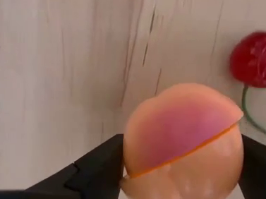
quick check: the tiny red cherry at (257, 59) left or right of the tool tip
Answer:
Right, that's it.
Determine the axial distance between the fingertips and the tiny red cherry at (257, 59). I need it in cm.
Answer:
0.6 cm from the fingertips.
Where along the depth axis is the red-peach round fruit at (183, 145), counting from the camera in cm?
Answer:
Roughly 7.9 cm.
